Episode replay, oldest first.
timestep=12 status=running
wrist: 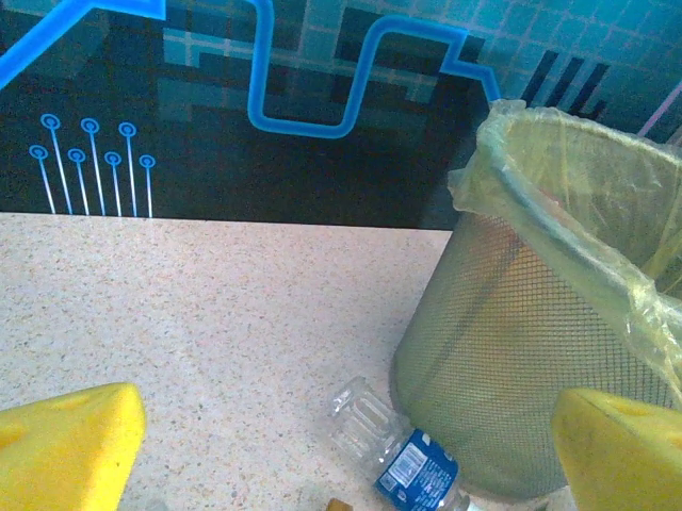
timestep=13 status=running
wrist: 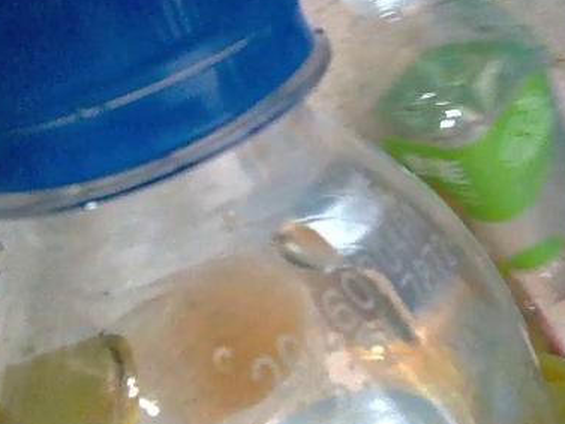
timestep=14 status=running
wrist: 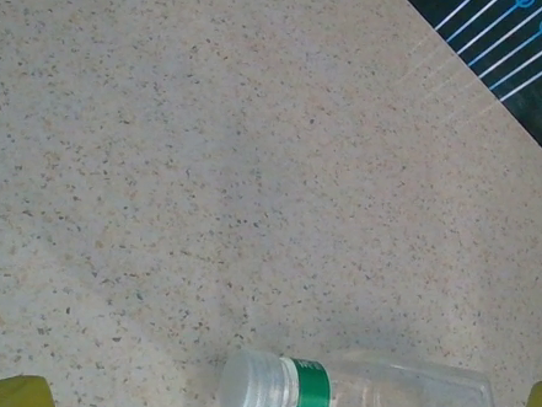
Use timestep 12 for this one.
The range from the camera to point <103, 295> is 444 millimetres.
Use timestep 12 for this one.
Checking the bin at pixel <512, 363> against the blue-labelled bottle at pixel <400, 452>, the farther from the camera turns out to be the blue-labelled bottle.
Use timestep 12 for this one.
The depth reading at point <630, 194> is 396 millimetres.
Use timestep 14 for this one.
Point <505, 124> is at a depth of 532 millimetres.
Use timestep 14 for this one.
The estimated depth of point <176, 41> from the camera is 348 millimetres.
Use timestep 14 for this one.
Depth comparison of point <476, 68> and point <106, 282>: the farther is point <476, 68>.
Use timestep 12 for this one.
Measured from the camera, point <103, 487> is 81 millimetres away.
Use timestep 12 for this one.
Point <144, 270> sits 481 millimetres from the camera.
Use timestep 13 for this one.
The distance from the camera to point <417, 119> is 195 millimetres.
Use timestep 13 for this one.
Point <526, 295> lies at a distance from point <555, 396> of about 179 millimetres.
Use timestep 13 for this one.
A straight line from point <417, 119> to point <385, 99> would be 26 millimetres long.
